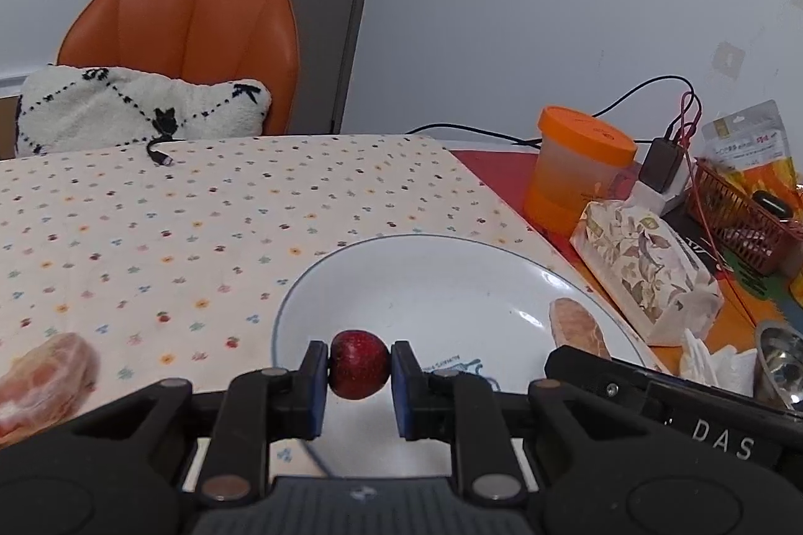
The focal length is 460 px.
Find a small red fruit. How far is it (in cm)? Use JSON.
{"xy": [358, 355], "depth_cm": 14.1}
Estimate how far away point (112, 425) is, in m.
0.078
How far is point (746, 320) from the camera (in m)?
0.354
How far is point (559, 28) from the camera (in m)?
0.871
